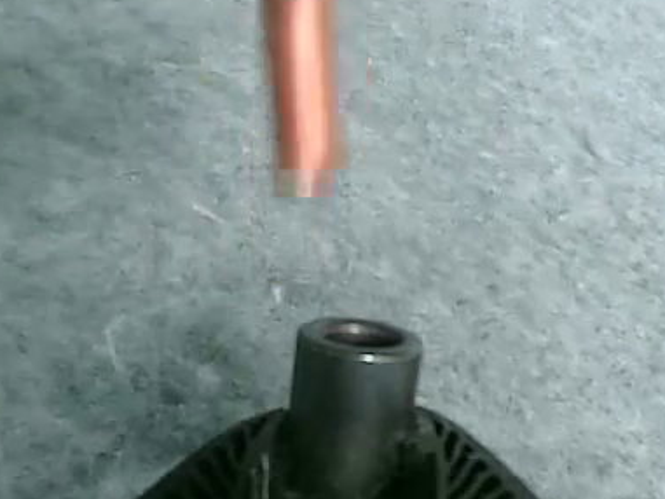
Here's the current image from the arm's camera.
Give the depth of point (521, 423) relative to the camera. It's 21.9 cm away.
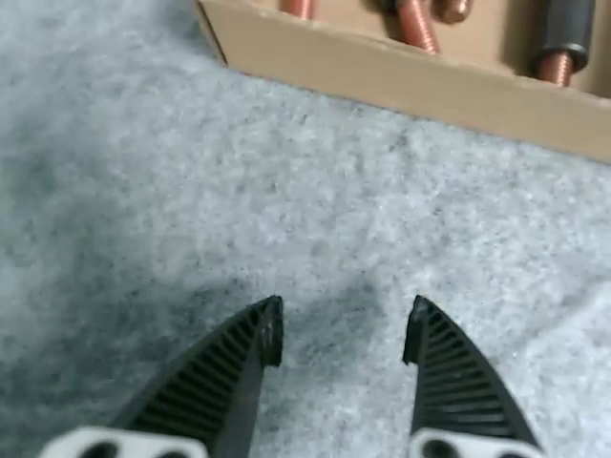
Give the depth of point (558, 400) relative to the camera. It's 12.9 cm away.
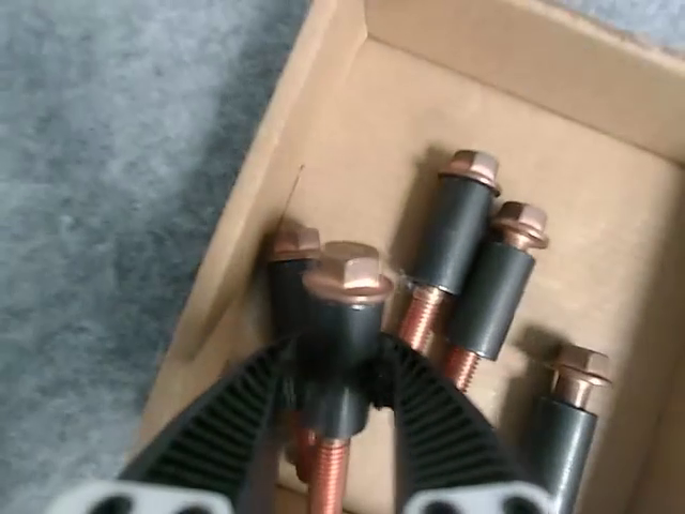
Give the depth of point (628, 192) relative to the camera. It's 17.2 cm away.
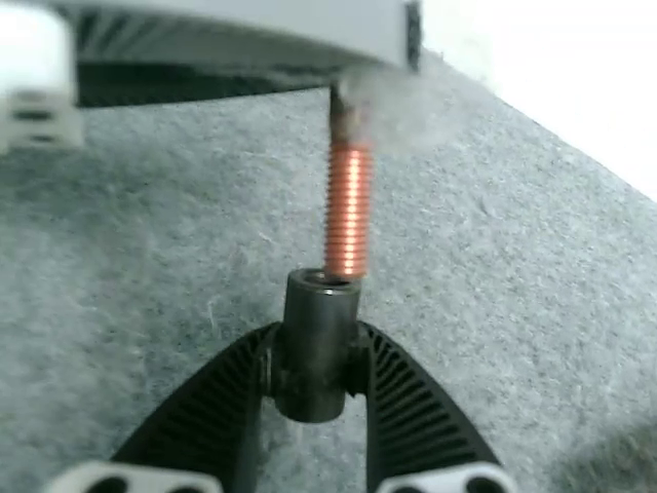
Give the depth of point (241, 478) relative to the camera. It's 7.9 cm away.
